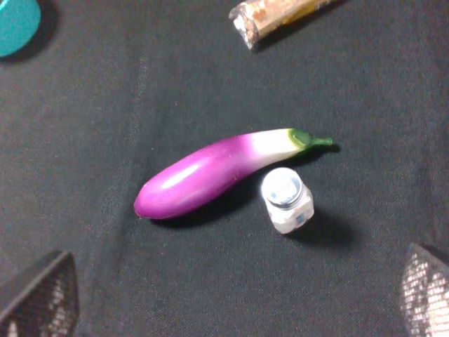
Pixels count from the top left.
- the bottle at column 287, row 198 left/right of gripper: right
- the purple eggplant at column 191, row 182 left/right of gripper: left
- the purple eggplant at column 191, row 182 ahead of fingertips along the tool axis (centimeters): 26.1
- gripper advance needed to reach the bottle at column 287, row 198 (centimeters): 19.3
